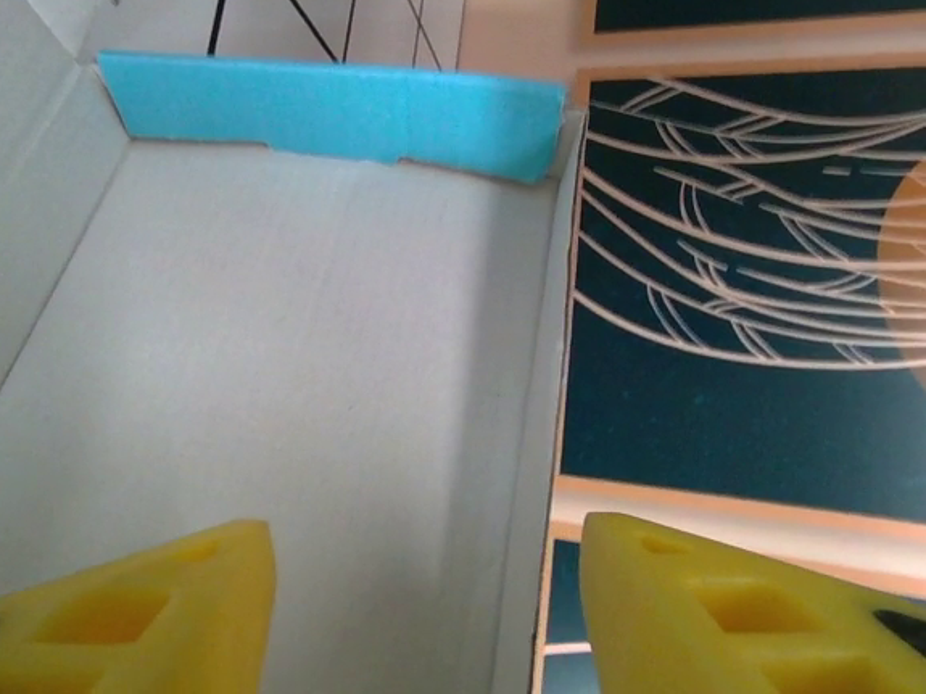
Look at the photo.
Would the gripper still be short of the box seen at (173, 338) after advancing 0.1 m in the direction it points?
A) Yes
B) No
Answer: B)
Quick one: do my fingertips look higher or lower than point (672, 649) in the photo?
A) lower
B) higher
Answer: B)
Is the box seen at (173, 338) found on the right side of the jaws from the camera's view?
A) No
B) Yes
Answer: A)
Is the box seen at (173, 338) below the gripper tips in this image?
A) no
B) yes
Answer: A)
